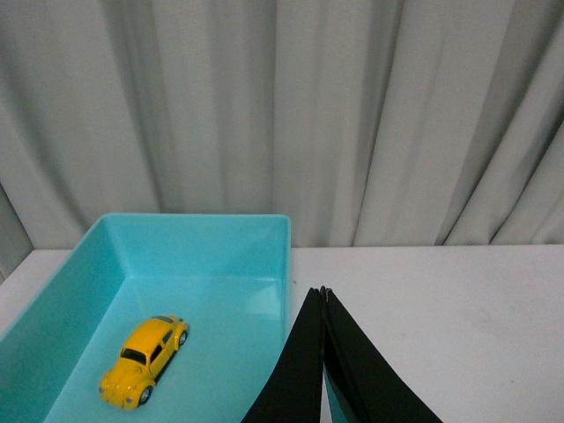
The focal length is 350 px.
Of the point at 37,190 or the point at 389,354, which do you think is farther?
the point at 37,190

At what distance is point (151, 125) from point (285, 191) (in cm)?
19.3

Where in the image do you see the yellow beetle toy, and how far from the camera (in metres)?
(143, 359), 0.339 metres

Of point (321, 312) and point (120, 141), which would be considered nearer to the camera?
point (321, 312)

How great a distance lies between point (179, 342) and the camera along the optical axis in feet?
1.278

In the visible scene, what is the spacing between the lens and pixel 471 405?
1.149 feet

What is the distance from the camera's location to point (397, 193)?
487 millimetres

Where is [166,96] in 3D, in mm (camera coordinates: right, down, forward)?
(-134, -139, 406)

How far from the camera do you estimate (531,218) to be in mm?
519

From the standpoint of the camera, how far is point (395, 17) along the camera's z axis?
37.0 centimetres

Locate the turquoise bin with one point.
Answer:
(201,226)

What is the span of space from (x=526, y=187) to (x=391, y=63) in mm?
277

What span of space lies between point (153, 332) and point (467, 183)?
1.459 feet

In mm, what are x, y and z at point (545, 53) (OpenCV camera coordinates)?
(284, -175, 375)

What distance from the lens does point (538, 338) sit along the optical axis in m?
0.417

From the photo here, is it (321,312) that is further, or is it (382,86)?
(382,86)

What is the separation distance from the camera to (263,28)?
0.374 meters

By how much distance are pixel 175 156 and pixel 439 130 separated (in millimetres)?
331

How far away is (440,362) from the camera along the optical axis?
39.0cm
